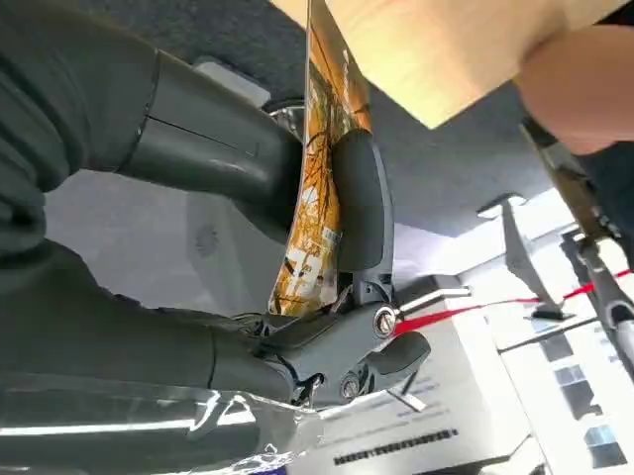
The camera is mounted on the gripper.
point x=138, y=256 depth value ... 2.42m
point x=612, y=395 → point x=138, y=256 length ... 5.13m
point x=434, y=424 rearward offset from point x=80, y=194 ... 3.38m
